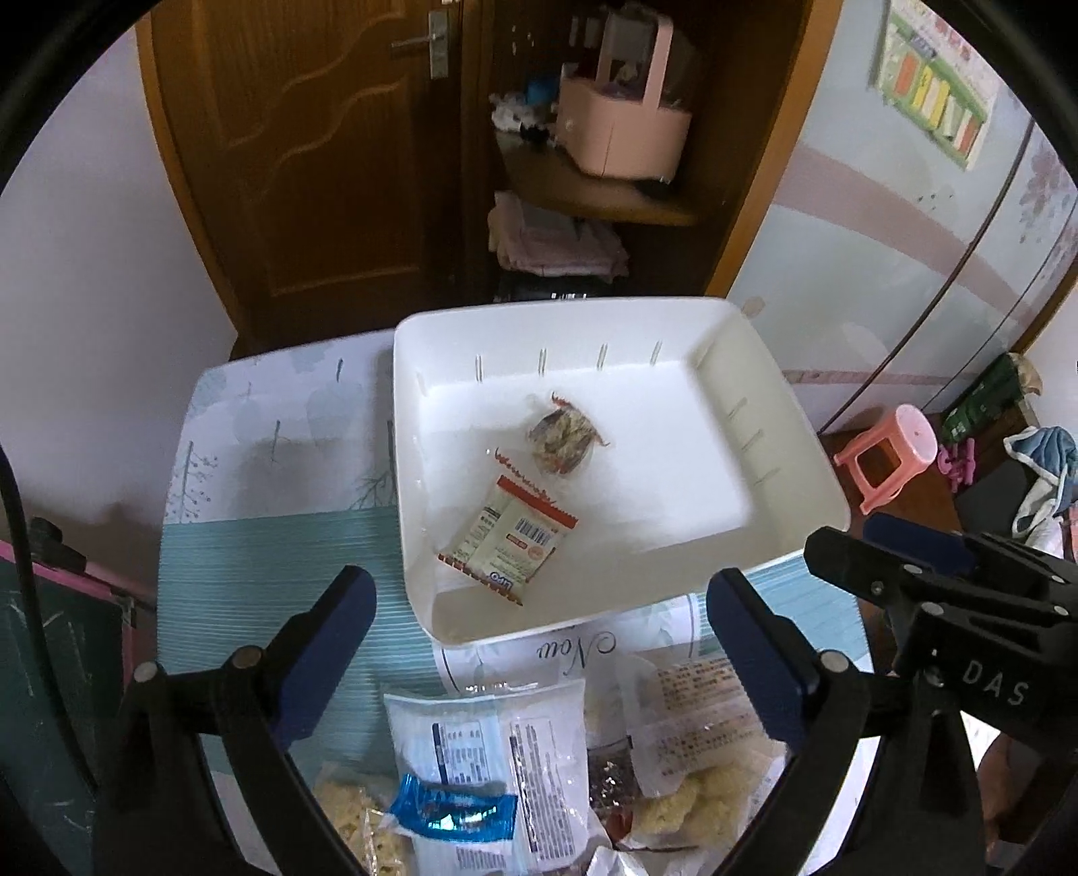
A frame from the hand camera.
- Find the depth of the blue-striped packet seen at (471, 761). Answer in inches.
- 7.9 in
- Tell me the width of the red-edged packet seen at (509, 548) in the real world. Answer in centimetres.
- 5.9 cm
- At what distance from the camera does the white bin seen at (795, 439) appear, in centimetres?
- 29.7 cm
